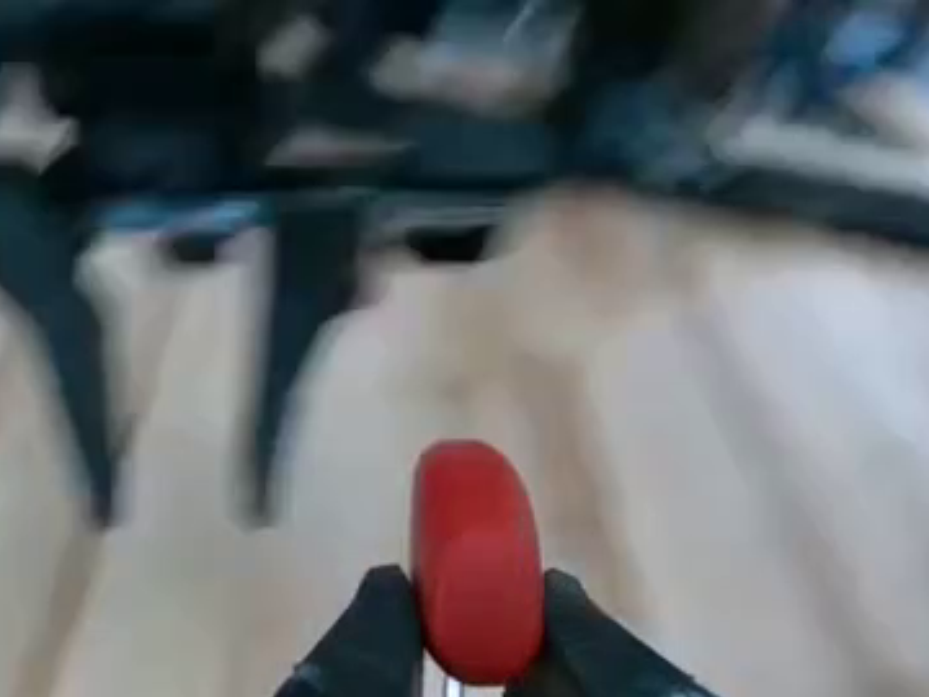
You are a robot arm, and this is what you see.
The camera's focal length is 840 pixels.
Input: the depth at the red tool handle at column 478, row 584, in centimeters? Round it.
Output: 9 cm
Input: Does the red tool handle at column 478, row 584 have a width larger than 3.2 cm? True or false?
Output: false
